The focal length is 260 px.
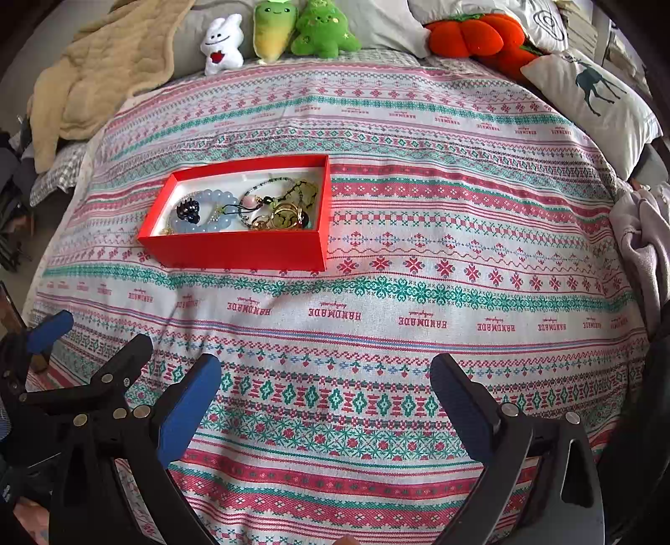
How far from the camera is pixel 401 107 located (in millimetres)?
318

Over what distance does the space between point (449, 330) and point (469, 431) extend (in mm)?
134

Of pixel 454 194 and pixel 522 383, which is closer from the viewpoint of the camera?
pixel 522 383

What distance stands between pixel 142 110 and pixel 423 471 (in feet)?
2.583

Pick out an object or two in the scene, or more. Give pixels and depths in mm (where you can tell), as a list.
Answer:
- pale blue bead bracelet (209,196)
- orange pumpkin cushion (473,33)
- beige blanket (96,75)
- red box (238,251): 208 mm
- deer pillow (594,92)

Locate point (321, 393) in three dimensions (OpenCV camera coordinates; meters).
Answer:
(-0.004, 0.081, 0.177)

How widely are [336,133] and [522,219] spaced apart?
0.257m

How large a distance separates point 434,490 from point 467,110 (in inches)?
18.98

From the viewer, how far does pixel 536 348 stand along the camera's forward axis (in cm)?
17.2

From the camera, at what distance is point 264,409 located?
17.4cm

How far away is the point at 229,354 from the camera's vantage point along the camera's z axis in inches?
7.94

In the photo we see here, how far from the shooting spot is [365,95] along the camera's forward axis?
32.8 centimetres

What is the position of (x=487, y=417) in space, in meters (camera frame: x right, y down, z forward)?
(0.049, 0.042, 0.060)

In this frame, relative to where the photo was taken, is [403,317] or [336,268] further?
[336,268]

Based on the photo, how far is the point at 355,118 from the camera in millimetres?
318

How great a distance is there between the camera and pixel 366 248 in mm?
233

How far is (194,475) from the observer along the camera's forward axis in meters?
0.141

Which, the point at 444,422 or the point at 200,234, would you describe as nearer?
the point at 444,422
